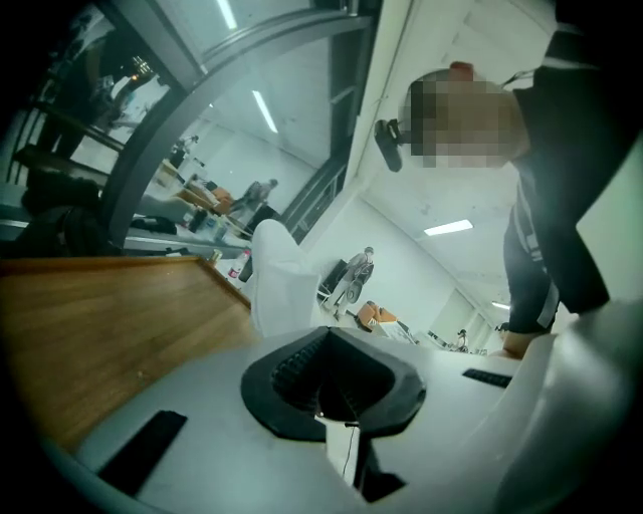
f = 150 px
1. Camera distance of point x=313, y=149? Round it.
Point x=313, y=149 sits about 11 ft away.
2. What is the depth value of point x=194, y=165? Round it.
12 ft.
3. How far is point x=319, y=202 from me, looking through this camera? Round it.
9 ft or so.
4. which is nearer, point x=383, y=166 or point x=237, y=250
Going with point x=237, y=250.
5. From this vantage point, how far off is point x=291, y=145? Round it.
Estimated at 13 ft.
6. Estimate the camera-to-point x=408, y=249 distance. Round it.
Close to 13 ft.
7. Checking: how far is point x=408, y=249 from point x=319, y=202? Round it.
approx 9 ft
